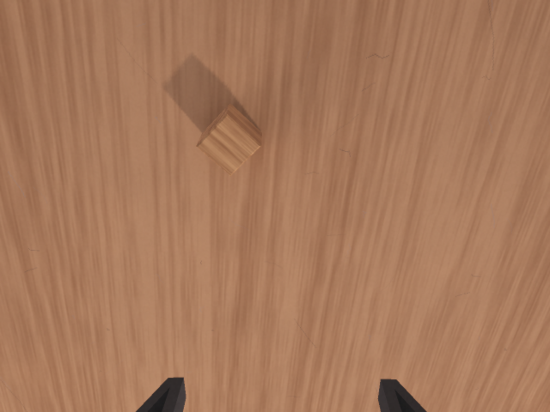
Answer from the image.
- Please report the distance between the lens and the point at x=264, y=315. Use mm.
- approx. 418 mm
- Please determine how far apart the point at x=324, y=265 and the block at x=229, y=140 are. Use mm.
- approx. 153 mm
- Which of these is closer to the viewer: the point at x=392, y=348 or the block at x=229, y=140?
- the block at x=229, y=140
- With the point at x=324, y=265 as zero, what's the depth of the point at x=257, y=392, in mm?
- approx. 72 mm
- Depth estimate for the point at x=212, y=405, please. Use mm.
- approx. 473 mm
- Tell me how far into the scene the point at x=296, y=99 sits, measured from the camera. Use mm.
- approx. 326 mm
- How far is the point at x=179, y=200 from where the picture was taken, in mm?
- approx. 362 mm
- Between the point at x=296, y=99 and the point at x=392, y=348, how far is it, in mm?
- approx. 269 mm
